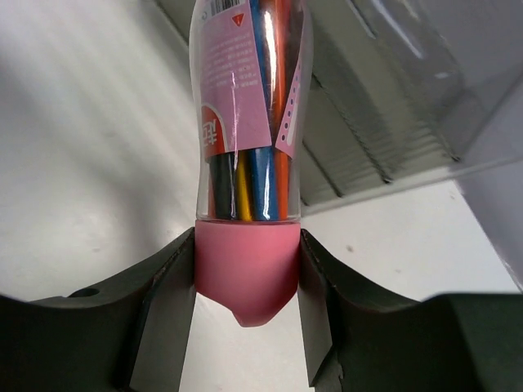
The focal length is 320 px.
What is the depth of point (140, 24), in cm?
28.0
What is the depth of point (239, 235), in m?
0.112
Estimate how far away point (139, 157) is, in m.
0.257
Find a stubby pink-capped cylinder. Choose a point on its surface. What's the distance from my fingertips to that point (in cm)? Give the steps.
Where the fingertips would meet: at (248, 236), depth ~ 14.9 cm
Stubby pink-capped cylinder: at (251, 45), depth ~ 11.0 cm
Ahead = object depth - fingertip depth = 11.0 - 14.9 = -3.9 cm
Right of the fingertips ~ 0.3 cm
Down from the fingertips ~ -7.0 cm
Straight-line distance = sqrt(ahead**2 + right**2 + down**2) = sqrt((-3.9)**2 + 0.3**2 + (-7.0)**2) = 8.0 cm
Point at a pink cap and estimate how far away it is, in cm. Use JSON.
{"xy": [246, 261], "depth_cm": 11.3}
